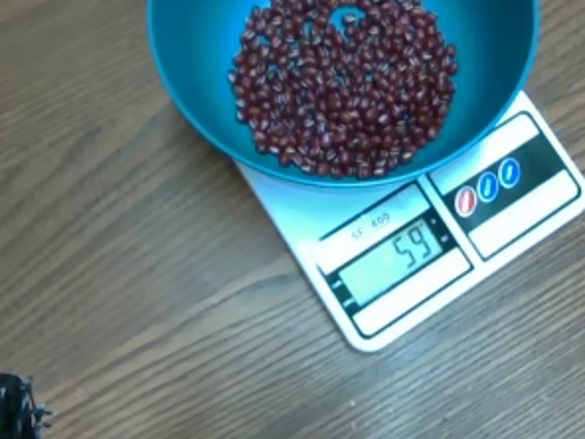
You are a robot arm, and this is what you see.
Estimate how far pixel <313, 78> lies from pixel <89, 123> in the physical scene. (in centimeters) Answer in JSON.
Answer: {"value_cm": 13.9}
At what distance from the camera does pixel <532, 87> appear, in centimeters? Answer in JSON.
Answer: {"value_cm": 36.2}
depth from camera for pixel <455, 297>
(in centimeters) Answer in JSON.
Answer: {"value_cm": 32.3}
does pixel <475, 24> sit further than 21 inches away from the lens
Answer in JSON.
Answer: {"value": false}
